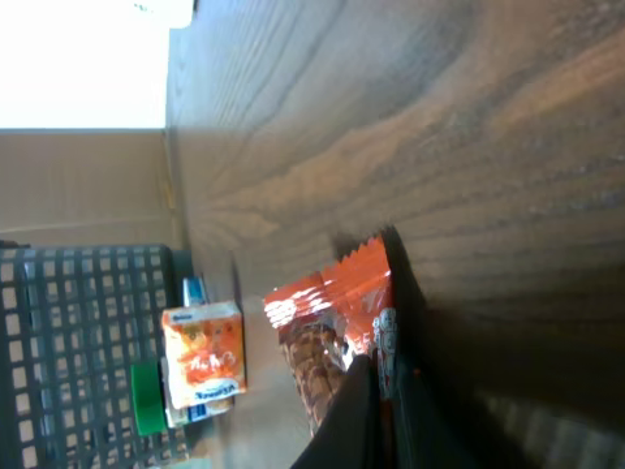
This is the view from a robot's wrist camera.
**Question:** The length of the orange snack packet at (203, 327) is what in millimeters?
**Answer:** That's around 70 millimeters.

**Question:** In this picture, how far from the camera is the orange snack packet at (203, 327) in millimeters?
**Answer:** Somewhere near 293 millimeters.

